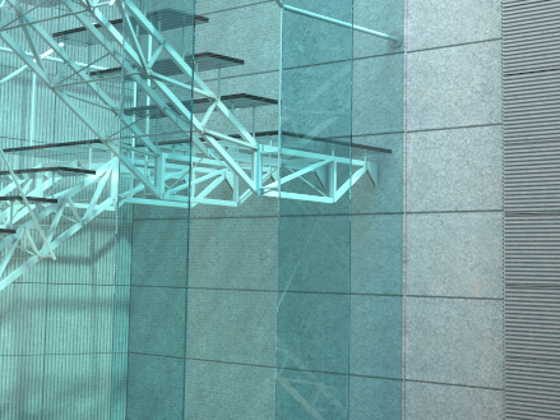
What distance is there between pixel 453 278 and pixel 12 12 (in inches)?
102

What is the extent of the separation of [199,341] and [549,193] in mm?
1650

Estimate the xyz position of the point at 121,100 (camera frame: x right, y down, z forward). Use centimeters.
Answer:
(-60, -42, 427)

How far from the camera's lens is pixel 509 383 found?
508 cm

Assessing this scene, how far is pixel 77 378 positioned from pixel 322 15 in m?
1.89

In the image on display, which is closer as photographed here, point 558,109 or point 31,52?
point 31,52

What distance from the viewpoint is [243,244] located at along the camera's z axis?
4776 mm

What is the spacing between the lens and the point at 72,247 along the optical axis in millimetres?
4069

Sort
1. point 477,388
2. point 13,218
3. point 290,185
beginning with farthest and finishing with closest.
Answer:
point 477,388
point 290,185
point 13,218

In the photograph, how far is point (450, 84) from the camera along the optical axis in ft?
18.3

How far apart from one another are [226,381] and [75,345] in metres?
0.82

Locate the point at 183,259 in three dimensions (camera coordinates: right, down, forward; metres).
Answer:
(-0.34, 0.18, 4.00)

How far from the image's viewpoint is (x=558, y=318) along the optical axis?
195 inches

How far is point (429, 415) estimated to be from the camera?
554 cm

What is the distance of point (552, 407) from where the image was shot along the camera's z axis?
16.2 feet

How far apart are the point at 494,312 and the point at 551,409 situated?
561 millimetres

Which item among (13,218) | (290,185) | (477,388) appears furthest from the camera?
(477,388)

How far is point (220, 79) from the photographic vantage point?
470 cm

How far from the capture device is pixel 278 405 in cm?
490

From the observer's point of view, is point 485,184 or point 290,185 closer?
point 290,185

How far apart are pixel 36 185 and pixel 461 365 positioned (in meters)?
2.40

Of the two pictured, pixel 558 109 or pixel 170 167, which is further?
pixel 558 109

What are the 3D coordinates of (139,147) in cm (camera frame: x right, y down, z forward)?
(-52, -23, 418)
